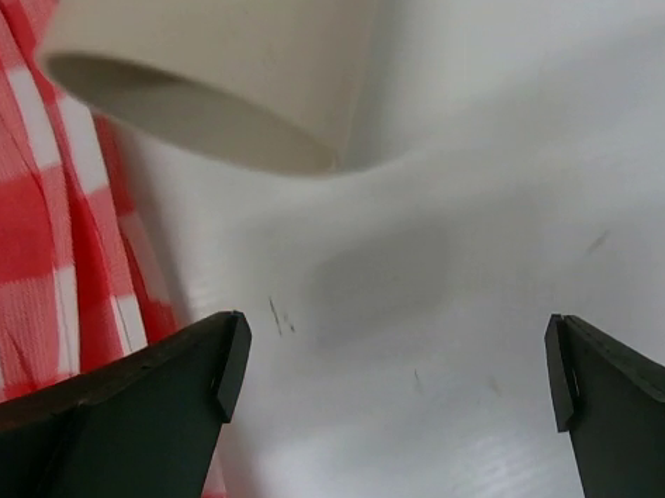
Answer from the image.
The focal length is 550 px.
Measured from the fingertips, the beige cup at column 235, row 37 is 81 mm away.
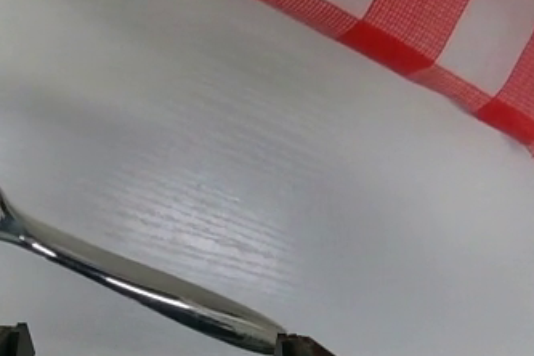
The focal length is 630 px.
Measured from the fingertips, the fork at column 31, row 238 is 89 mm away.
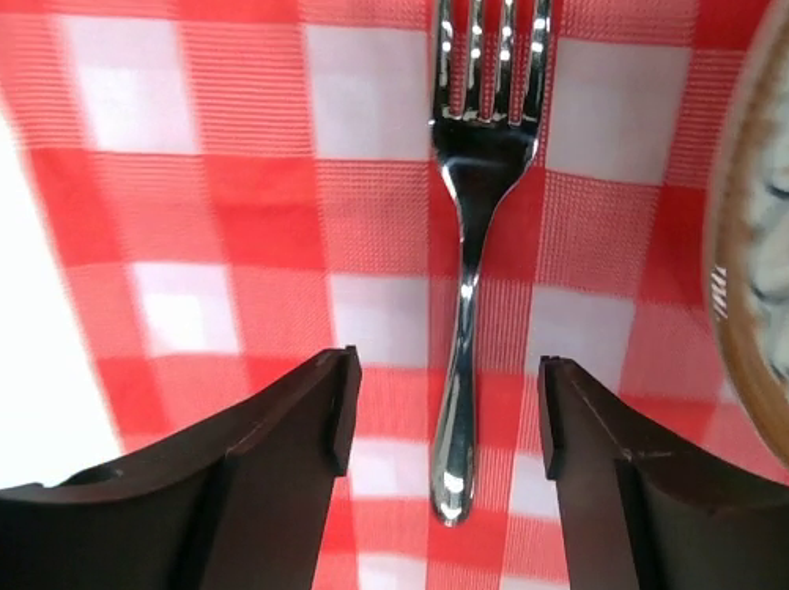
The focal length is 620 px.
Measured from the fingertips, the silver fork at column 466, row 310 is 27 mm away.
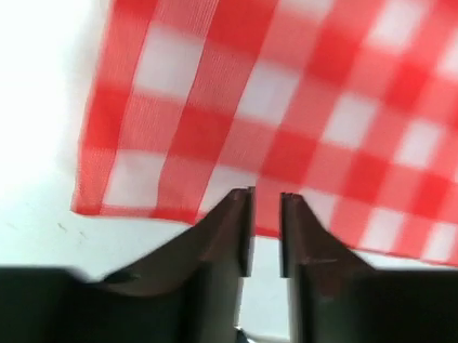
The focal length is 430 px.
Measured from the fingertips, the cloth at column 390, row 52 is 150 mm away.
